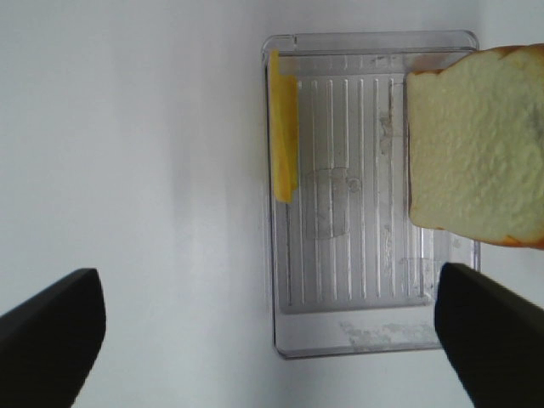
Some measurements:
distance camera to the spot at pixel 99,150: 29cm
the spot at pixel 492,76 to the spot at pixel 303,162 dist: 13cm
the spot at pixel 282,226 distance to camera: 31cm
